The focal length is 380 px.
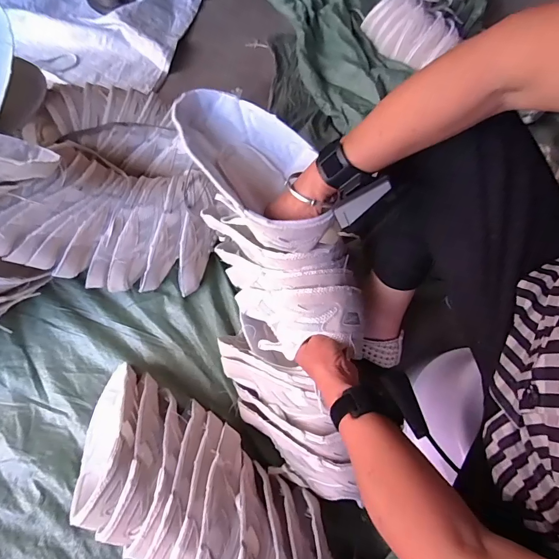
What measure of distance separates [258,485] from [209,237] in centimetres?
42.6

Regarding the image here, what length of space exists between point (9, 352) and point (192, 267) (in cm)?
35.4

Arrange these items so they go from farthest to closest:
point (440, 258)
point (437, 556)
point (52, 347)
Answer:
point (52, 347), point (440, 258), point (437, 556)

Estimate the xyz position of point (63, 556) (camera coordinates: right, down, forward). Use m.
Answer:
(-0.327, 0.418, 0.569)

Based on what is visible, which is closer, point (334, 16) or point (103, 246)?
point (103, 246)

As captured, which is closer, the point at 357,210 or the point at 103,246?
the point at 357,210

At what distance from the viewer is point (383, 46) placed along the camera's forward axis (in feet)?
3.244

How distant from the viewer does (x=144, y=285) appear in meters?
0.703

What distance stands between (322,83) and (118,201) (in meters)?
0.603

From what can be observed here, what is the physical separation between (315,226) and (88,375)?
0.504 m

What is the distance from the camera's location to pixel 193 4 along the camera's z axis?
1121 mm

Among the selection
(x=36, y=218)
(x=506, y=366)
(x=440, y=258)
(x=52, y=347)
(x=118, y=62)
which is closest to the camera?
(x=506, y=366)

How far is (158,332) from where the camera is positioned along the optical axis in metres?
0.709

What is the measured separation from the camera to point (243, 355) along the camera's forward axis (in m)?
0.591

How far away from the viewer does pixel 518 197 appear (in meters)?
0.423

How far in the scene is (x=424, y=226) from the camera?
472 mm

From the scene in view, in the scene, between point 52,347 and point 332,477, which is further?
point 52,347

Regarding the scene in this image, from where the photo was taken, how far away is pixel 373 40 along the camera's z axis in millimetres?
1019

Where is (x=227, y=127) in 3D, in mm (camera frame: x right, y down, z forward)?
(-68, -199, 495)

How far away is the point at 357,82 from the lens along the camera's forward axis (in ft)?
3.032

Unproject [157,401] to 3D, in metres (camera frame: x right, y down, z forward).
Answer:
(-0.196, 0.196, 0.603)

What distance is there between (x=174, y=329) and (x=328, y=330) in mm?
349

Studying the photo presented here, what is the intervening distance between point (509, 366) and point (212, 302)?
20.15 inches
